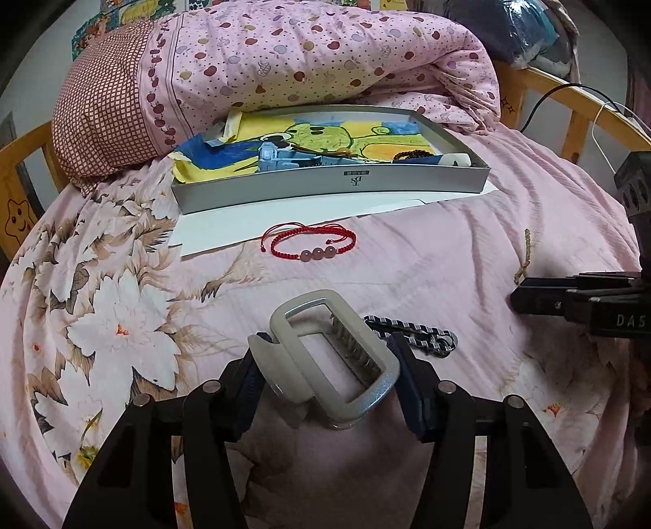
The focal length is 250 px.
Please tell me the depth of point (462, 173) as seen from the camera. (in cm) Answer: About 22.0 centimetres.
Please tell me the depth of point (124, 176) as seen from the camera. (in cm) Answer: About 31.6 centimetres.
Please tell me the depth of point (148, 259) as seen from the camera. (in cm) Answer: About 16.5 centimetres.
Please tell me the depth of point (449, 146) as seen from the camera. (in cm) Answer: About 29.4 centimetres.
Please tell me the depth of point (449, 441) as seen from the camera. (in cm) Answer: About 5.0 centimetres.
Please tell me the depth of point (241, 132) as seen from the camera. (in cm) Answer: About 34.7 centimetres.
